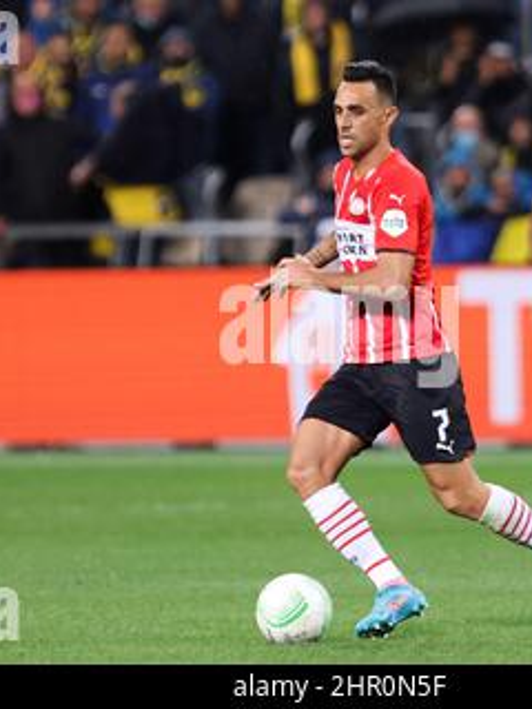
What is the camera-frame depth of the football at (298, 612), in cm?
994.5
